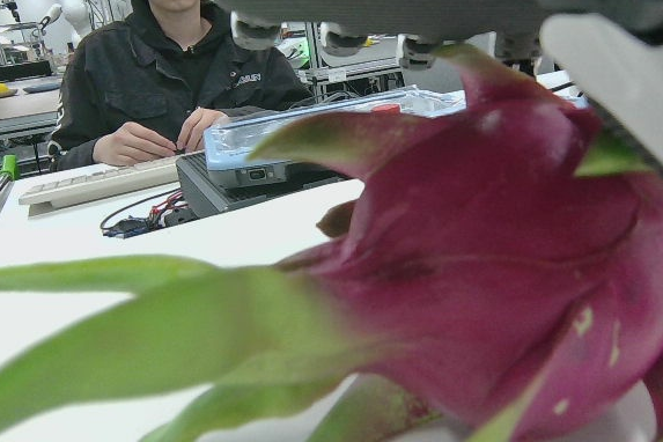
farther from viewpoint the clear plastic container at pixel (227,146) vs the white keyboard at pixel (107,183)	white keyboard
